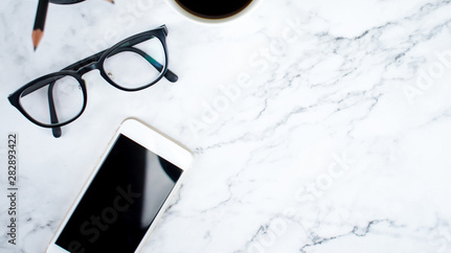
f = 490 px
How far is the eyeglasses at <111, 65> located from the black phone screen at <119, 201>?
0.121 m
What's the distance to the spot at <426, 168> from the camera position?
0.448 m
how far between the eyeglass lens at <54, 96> and the black eyeglass frame at <99, 67>
0.056 m
How far back from the lens is the black eyeglass frame at <99, 67>?
0.414 m
